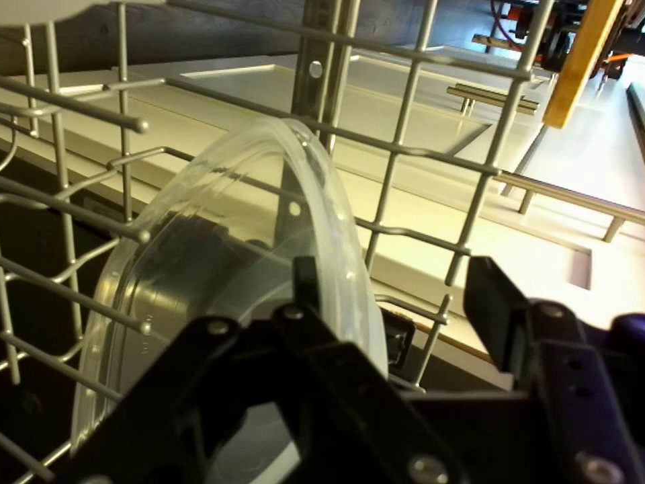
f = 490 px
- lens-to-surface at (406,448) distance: 7 cm.
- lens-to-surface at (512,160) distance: 65 cm.
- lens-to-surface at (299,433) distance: 11 cm.
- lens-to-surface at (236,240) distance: 20 cm.
